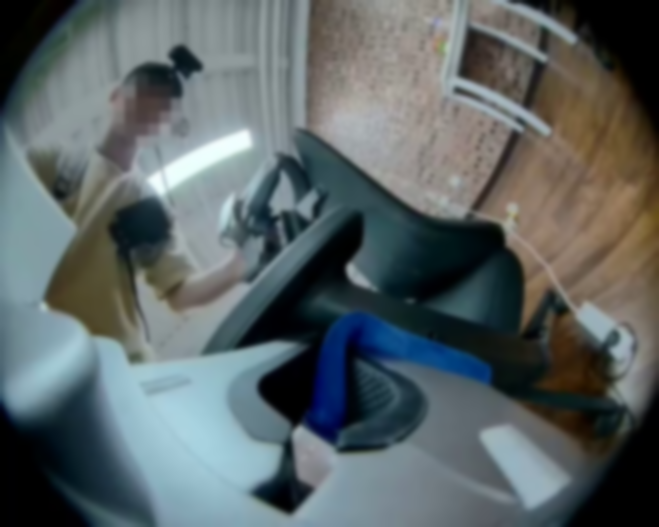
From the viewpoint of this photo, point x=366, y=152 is one hundred sixty centimetres away.
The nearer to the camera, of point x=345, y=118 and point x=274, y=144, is point x=345, y=118.
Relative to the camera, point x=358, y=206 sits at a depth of thirty-nine centimetres.
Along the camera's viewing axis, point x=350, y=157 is one hundred seventy-six centimetres out.
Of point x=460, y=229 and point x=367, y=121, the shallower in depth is point x=460, y=229.
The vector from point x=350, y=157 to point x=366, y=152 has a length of twenty-three centimetres.
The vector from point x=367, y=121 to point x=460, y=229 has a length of one hundred eighty-four centimetres.
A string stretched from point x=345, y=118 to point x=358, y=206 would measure one hundred eighty-two centimetres.
